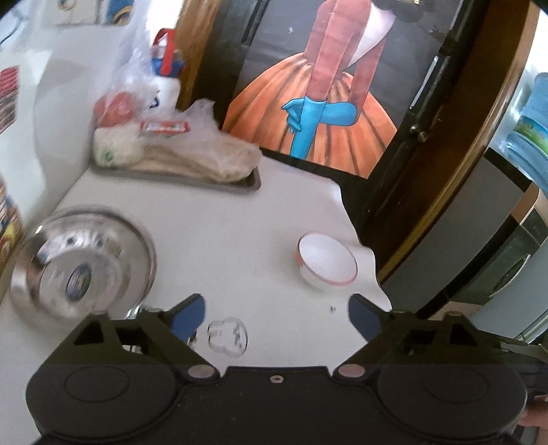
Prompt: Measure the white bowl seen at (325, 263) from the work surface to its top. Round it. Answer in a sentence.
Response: The white bowl seen at (325, 263) stands 3cm high.

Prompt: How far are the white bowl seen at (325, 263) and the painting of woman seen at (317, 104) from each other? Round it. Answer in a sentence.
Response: The direct distance between the white bowl seen at (325, 263) and the painting of woman seen at (317, 104) works out to 62cm.

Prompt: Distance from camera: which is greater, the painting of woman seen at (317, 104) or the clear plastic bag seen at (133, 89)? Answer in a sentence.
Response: Looking at the painting of woman seen at (317, 104) and the clear plastic bag seen at (133, 89), the one further back is the painting of woman.

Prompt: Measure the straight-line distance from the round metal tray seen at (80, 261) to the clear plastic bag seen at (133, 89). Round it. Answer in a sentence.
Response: The distance separating the round metal tray seen at (80, 261) and the clear plastic bag seen at (133, 89) is roughly 29cm.

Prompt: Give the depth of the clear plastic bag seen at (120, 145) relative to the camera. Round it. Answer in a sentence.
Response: The scene depth at the clear plastic bag seen at (120, 145) is 31cm.

